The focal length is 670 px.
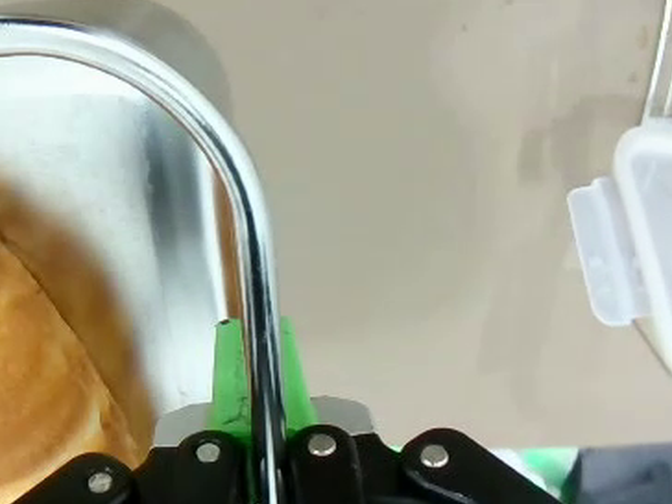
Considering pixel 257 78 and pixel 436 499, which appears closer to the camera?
pixel 436 499

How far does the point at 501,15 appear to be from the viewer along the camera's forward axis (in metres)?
0.307

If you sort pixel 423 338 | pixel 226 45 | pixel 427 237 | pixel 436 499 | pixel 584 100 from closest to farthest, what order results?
pixel 436 499
pixel 226 45
pixel 584 100
pixel 427 237
pixel 423 338

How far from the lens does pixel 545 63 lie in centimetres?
32.0

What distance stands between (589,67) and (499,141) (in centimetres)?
6.2

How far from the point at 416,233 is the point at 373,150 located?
0.054 meters

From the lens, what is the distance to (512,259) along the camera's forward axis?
1.233 feet

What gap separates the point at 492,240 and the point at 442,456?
0.276 meters

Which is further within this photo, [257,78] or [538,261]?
[538,261]

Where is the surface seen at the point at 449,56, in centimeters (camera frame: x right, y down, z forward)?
(5.7, -9.4, 31.6)

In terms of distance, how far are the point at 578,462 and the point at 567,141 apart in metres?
0.457

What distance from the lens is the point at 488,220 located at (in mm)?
362

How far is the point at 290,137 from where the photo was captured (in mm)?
332

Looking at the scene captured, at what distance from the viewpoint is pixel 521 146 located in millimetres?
342

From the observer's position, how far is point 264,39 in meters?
0.306

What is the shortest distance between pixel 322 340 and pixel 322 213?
0.084 metres

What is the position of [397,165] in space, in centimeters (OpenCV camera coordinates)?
(3.2, -4.4, 34.3)

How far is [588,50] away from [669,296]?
140mm

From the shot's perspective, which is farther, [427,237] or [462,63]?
[427,237]

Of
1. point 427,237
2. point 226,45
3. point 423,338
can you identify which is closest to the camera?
point 226,45

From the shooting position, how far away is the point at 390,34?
308mm

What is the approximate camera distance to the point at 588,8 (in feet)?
1.003

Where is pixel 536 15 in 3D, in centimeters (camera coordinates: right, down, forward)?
(10.1, -11.4, 30.7)
